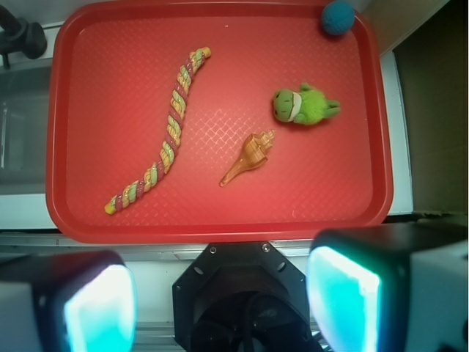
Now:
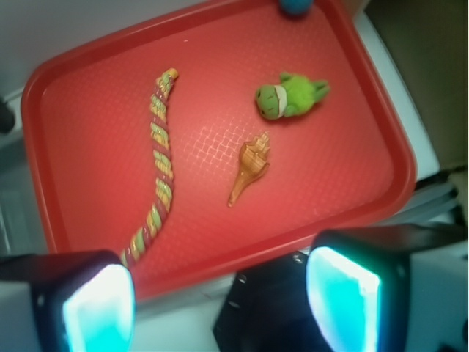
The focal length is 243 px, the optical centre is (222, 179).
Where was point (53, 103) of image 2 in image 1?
[87, 44]
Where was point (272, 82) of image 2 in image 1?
[292, 89]
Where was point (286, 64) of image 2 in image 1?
[308, 77]
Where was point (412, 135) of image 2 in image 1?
[398, 174]
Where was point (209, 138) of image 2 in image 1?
[221, 121]
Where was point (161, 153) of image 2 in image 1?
[175, 120]
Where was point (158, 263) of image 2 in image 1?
[142, 217]
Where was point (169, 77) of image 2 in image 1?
[202, 54]
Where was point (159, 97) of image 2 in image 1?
[188, 69]
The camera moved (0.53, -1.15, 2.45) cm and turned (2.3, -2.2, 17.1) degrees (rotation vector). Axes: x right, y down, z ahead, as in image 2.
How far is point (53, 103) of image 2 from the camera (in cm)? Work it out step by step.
Same point in image 1: (87, 44)
Lens distortion: too large to triangulate
Depth by eye: about 28.8 cm
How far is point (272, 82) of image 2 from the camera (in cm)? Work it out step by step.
Same point in image 1: (292, 89)
Lens distortion: small
Corrected for the turn = (292, 89) rotated by (-2.3, 2.2, -17.1) degrees = (273, 81)
Disparity in x = 273 - 272 = 1 px, too small to triangulate
Depth by eye: about 28.0 cm
